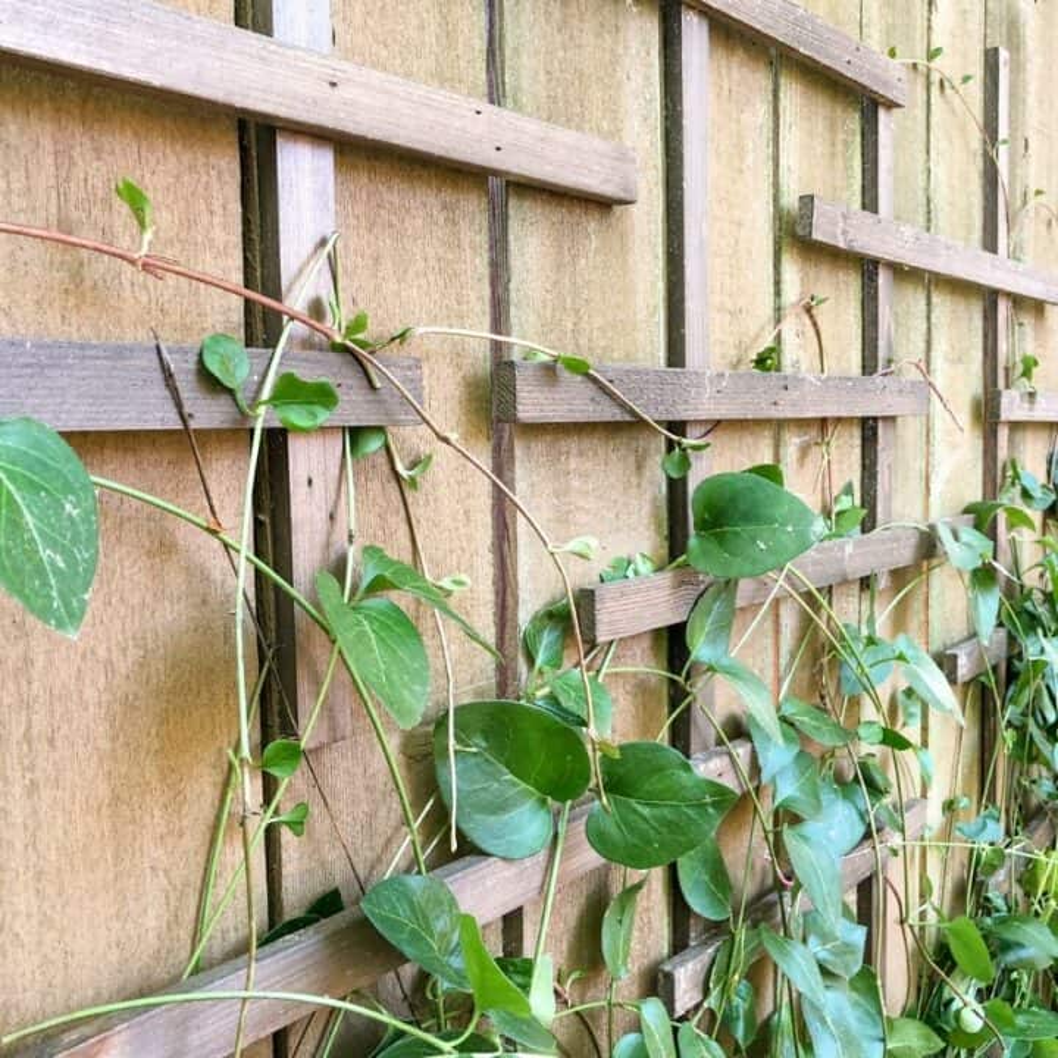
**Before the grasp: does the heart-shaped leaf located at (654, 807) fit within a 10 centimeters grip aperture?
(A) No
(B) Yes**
B

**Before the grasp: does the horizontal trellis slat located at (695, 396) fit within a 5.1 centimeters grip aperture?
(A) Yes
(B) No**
A

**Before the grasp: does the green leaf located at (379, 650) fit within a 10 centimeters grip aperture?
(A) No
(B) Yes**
B

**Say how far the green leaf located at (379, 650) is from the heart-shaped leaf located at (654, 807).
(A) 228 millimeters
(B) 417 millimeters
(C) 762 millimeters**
A

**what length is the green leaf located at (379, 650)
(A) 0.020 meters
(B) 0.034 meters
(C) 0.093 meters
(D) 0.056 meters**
C

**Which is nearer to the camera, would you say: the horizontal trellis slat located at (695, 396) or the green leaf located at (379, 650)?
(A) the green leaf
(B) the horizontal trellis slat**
A

